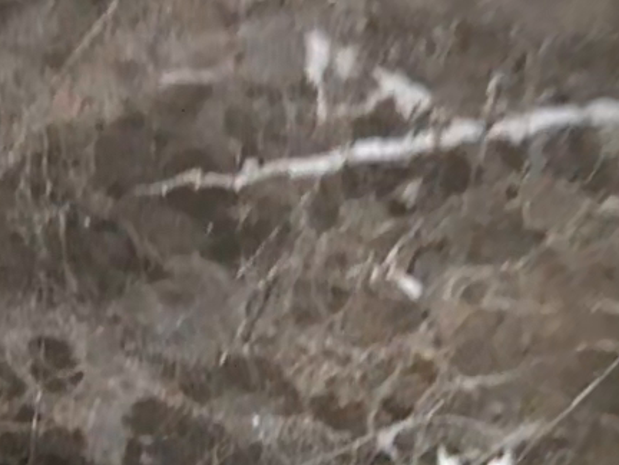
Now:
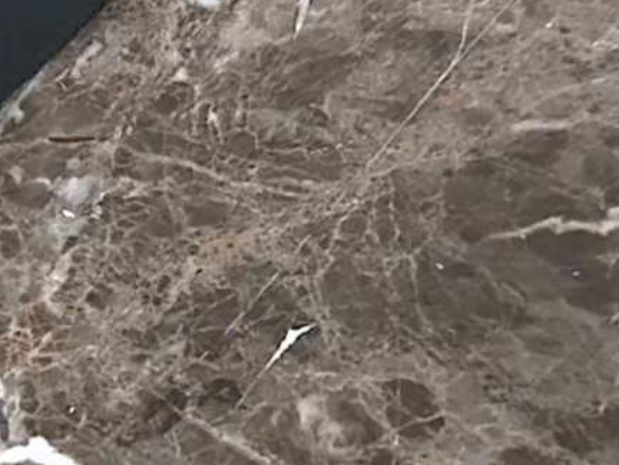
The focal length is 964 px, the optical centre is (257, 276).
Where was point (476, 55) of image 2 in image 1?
[132, 0]
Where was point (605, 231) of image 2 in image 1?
[238, 185]
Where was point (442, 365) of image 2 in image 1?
[83, 320]
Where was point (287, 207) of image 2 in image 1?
out of view
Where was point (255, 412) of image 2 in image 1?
out of view
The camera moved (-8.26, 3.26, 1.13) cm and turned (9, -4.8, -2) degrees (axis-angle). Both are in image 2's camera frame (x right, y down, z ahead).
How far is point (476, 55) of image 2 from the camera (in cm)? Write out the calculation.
Match in image 1: (132, 0)
Lens distortion: small, but non-square pixels can throw off triangulation
Depth ≈ 31.2 cm
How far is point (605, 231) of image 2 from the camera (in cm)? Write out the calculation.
Match in image 1: (238, 185)
Lens distortion: small
Without the rotation = (238, 185) rotated by (-9, 4.8, 2) degrees = (319, 338)
Disparity in x = 319 − 605 = -286 px
Pixels from centre = 319 − 257 = 62 px
Depth = (focal length × move right − pixels from centre × move ahead) ÷ disparity = (964 × (-8.26) − 62 × 1.13) ÷ (-286) = (-7962.64 − 70.06) ÷ (-286) = -8032.7 ÷ (-286) = 28.1 cm
